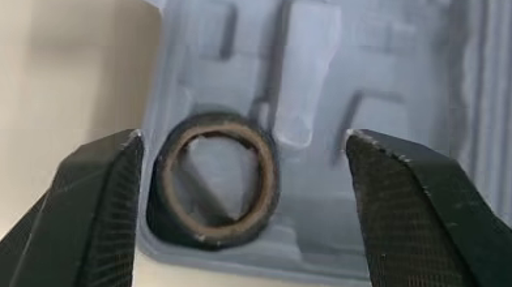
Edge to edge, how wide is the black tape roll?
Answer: 4.3 centimeters.
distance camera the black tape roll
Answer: 16.5 centimeters.
